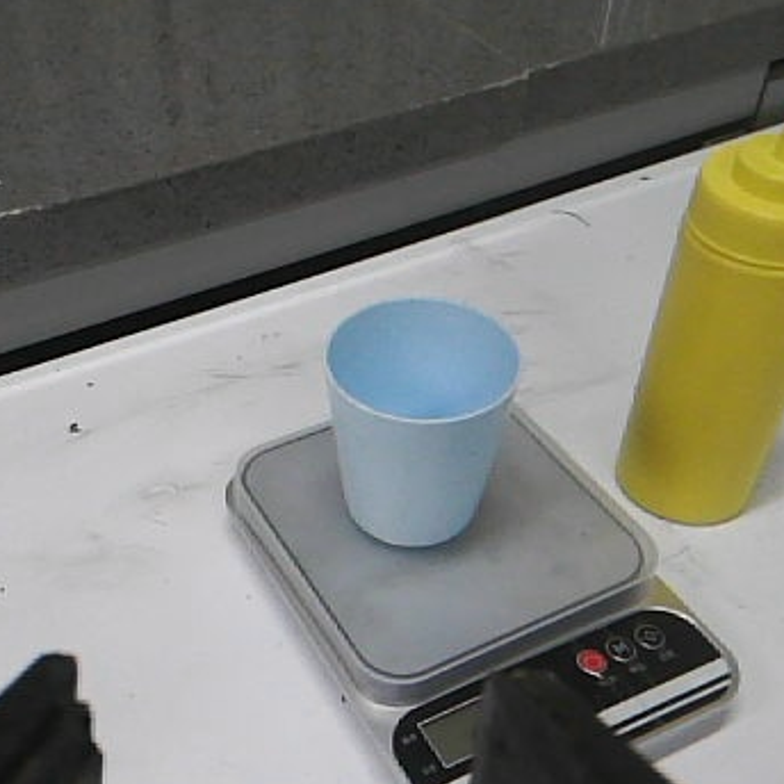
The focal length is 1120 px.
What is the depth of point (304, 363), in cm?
61.2
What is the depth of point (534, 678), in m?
0.112
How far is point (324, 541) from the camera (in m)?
0.468
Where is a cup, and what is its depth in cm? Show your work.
Position in the image: (420, 370)
Opposite edges: (422, 299), (422, 545)
Apparent size = 545 − 299 = 246 px
Real size ≈ 9.9 cm
Depth = focal length × real size ÷ apparent size = 1120 × 9.9 ÷ 246 = 45.1 cm
